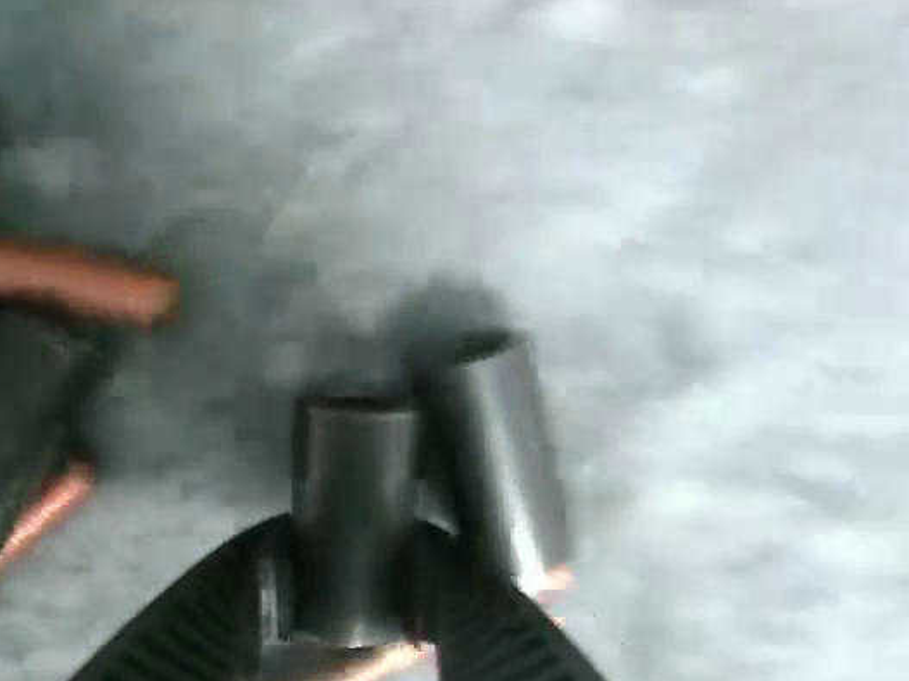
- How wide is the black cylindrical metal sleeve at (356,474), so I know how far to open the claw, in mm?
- That'd be about 17 mm.
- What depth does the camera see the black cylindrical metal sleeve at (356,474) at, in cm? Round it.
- 11 cm from the camera.
